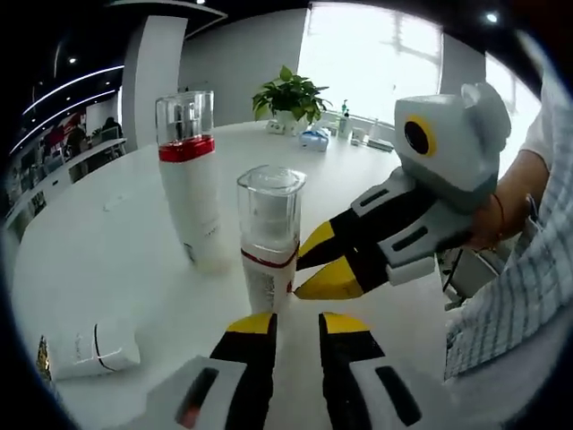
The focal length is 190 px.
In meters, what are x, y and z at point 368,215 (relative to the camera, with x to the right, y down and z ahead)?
(0.057, -0.008, 0.139)

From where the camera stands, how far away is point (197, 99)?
0.094 m

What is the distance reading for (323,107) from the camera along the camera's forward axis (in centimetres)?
85.4

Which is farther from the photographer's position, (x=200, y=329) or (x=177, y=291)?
(x=177, y=291)

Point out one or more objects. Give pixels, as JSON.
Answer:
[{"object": "white worktop", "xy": [106, 261]}]

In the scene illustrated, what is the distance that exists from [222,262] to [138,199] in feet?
0.873

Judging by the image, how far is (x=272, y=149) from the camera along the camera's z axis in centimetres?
59.6

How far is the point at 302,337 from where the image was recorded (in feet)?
0.443

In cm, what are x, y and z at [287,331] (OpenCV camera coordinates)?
(-0.6, 8.8, 13.8)

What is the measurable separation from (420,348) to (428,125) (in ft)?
0.601

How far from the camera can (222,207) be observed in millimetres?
278

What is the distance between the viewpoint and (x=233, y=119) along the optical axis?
2.304 metres

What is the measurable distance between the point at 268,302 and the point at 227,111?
2899 mm

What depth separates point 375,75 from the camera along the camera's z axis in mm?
1490

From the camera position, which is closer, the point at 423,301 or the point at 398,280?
the point at 398,280

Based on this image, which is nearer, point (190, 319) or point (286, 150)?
point (190, 319)

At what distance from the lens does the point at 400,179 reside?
13.9 centimetres

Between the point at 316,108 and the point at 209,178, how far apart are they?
3.040 ft
